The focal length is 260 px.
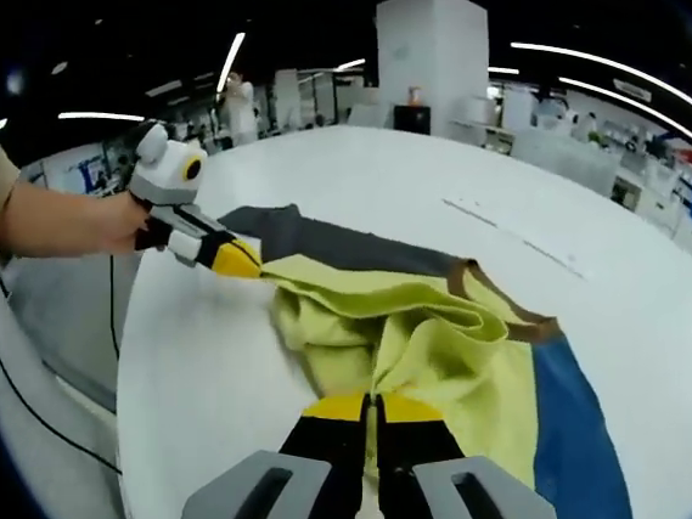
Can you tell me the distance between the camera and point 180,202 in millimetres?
240

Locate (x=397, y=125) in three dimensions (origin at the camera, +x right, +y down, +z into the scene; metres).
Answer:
(0.540, -1.495, 2.559)

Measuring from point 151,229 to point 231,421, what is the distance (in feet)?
0.647

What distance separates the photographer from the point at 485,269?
0.277 m

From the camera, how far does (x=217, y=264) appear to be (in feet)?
0.741

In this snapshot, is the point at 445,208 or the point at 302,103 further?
the point at 302,103

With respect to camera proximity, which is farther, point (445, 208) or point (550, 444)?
point (445, 208)

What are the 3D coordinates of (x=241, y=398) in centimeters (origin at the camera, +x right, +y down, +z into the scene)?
(-8.7, 11.1, 17.6)

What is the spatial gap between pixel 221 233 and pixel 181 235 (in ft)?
0.163

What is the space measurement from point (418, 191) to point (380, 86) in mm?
3247

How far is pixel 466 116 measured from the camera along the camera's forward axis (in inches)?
84.80

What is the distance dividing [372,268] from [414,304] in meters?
0.118

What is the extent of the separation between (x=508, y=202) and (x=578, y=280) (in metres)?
0.241

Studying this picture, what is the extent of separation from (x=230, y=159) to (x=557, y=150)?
4.606ft

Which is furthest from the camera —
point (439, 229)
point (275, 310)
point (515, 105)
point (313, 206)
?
point (515, 105)

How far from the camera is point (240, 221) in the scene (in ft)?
1.469

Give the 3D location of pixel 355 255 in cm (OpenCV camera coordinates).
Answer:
(1.2, -0.4, 31.7)

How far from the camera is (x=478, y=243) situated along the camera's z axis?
0.322 m

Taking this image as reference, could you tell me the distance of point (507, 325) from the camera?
0.645 ft

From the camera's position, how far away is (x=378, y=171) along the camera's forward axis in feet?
1.991

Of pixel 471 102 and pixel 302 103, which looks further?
pixel 302 103

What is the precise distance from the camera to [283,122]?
4.759 metres

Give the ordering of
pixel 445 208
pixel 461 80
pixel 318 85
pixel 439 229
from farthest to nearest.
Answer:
pixel 318 85
pixel 461 80
pixel 445 208
pixel 439 229
